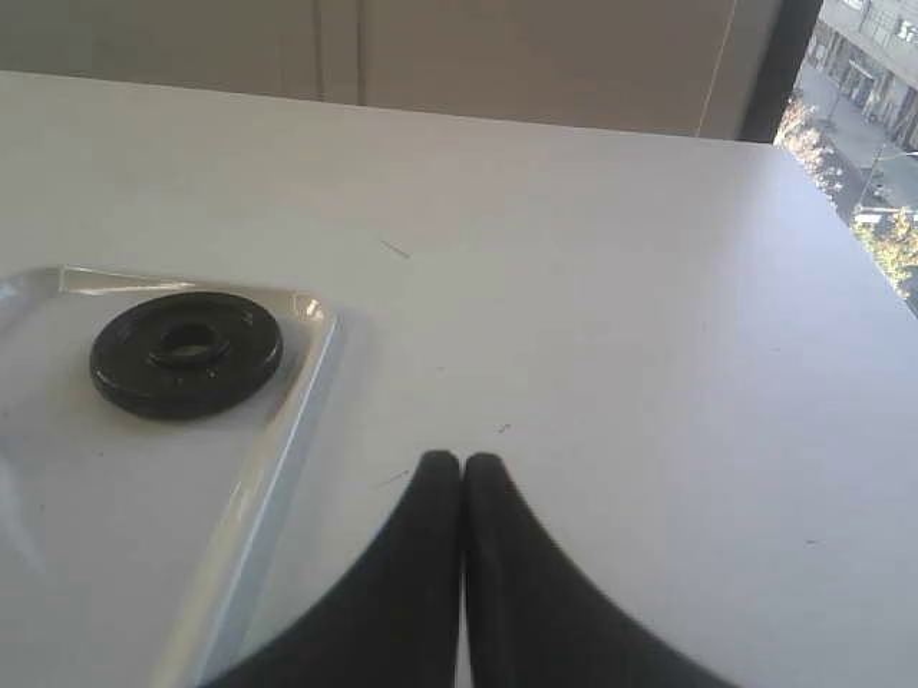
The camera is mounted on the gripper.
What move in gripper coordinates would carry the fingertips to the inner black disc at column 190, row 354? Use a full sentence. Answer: It's 13.0 cm to the left, 7.0 cm down and 22.3 cm forward in the gripper's frame.
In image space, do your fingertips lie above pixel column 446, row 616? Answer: Yes.
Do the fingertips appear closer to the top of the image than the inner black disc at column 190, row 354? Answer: No.
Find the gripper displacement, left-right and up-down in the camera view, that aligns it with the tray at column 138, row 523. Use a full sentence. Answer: Lining the jaws up with the tray at column 138, row 523 requires a translation of 12.8 cm to the left and 11.0 cm down.
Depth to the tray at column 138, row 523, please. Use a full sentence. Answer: Relative to the camera, the tray at column 138, row 523 sits at a depth of 29.2 cm.
